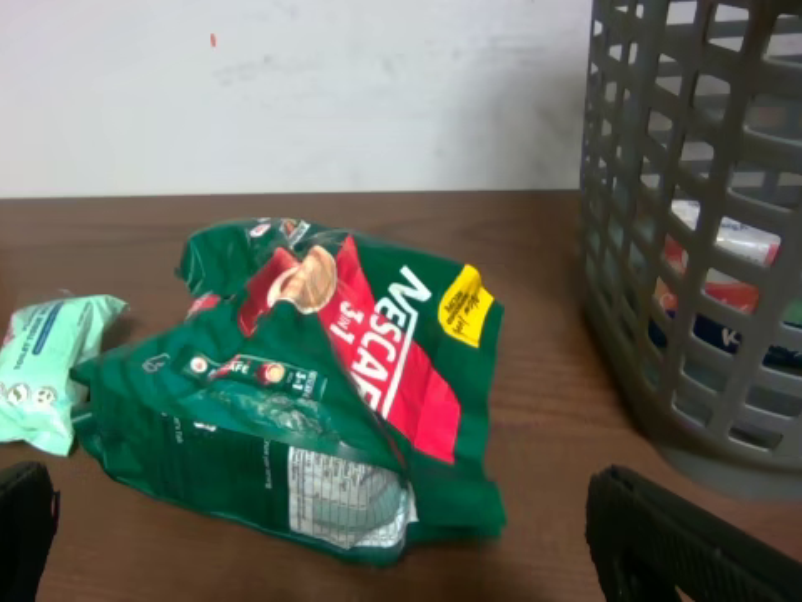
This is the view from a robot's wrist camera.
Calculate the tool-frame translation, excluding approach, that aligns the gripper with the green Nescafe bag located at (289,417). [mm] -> The gripper should go 13 mm to the left and 75 mm down.
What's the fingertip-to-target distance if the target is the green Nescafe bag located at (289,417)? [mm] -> roughly 139 mm
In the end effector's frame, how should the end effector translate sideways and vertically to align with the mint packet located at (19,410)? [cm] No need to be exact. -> To center the mint packet located at (19,410) on the tool axis, the gripper moves 18 cm to the left and 13 cm down.
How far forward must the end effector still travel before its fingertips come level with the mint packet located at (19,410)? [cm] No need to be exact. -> About 19 cm.
